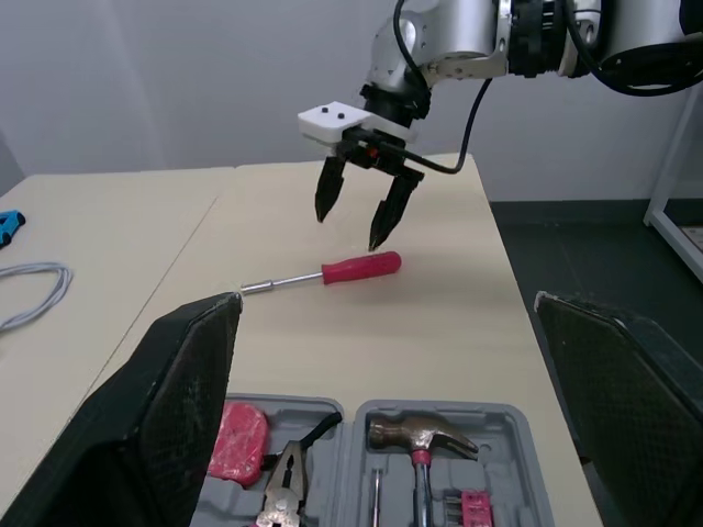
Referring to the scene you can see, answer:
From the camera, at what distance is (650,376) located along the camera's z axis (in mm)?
65

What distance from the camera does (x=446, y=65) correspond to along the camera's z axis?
0.332m

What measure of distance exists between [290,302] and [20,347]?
26.8 cm

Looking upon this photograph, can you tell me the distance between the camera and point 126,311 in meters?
0.449

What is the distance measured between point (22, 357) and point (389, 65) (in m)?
0.429

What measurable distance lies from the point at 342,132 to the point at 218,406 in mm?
273

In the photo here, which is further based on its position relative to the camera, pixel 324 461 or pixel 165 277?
pixel 165 277

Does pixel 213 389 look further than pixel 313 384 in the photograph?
No

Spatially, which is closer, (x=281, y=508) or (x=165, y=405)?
(x=165, y=405)

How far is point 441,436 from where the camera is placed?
290 mm

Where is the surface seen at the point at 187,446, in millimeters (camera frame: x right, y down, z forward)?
(-27, 29, 69)

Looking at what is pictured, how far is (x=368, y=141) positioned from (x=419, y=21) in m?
0.099

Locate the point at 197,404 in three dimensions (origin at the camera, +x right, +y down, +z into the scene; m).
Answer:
(-0.026, 0.023, 0.073)

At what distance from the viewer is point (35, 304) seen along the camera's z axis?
47.7 cm

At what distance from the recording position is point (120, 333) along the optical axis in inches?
16.68

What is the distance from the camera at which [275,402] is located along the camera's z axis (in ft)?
1.064

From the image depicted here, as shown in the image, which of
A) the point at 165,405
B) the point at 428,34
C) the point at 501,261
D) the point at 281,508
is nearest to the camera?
the point at 165,405

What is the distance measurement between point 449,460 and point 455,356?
10.0 cm

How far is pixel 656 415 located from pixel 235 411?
292 millimetres

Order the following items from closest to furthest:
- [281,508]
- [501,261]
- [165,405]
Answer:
[165,405] < [281,508] < [501,261]

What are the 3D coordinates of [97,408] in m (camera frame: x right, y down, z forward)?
(-0.035, 0.020, 0.060)

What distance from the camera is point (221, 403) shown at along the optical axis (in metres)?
0.086

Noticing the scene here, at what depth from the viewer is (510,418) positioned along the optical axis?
0.297m
